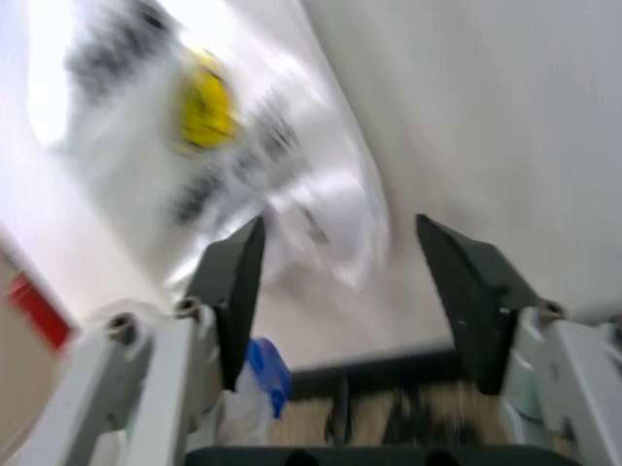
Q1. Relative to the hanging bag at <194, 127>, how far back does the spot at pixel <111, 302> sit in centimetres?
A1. About 35.3 centimeters.

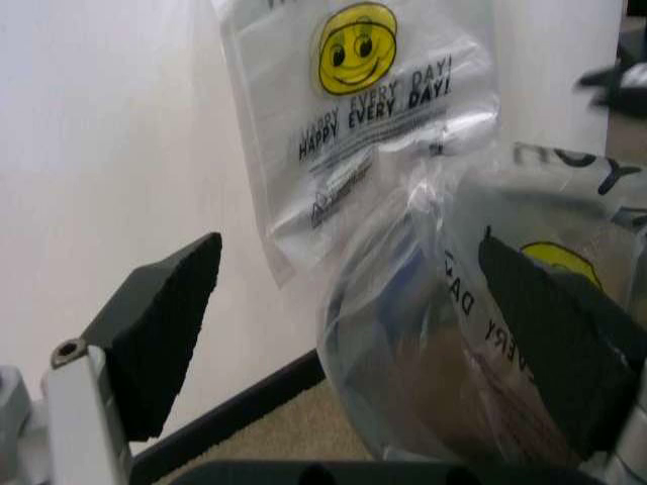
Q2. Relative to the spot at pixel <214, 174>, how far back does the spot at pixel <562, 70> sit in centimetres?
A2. About 13.7 centimeters.

